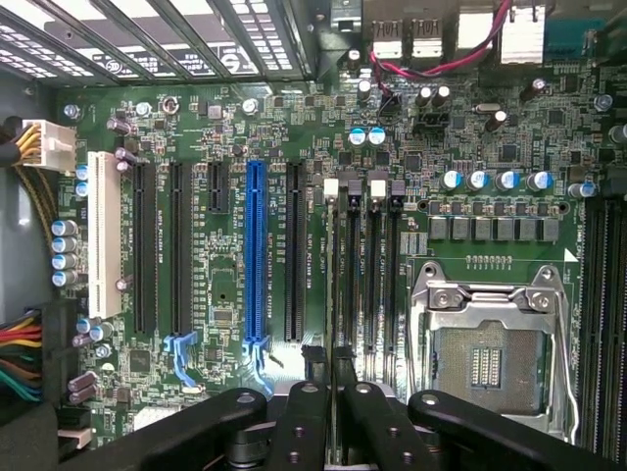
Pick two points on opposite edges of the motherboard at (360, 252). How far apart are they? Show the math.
Actual size ≈ 26.6 cm
Edges: (76, 257), (582, 249)
Size in pixels = √((582 - 76)² + (257 - 249)²) = 506 px
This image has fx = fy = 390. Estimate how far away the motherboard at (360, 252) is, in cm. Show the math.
Depth = focal length · actual size / size in pixels = 390 · 26.6 / 506 = 20.5 cm
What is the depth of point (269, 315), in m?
0.204
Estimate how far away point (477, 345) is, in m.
0.191
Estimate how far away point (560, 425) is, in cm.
18.7
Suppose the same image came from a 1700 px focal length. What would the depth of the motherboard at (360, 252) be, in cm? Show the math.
Depth = focal length · actual size / size in pixels = 1700 · 26.6 / 506 = 89.4 cm
